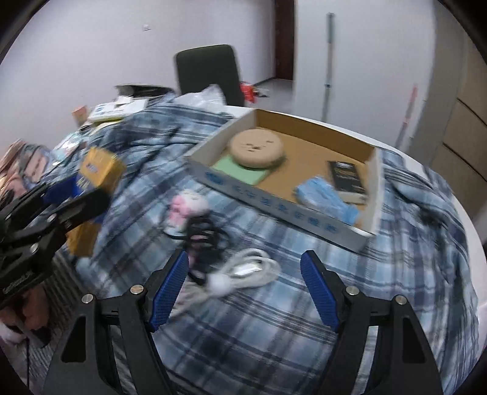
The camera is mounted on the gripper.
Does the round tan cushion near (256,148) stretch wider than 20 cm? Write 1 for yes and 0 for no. 0
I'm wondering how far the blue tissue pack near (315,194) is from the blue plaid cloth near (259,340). The distance of the blue plaid cloth near (259,340) from the blue tissue pack near (315,194) is about 16.5 cm.
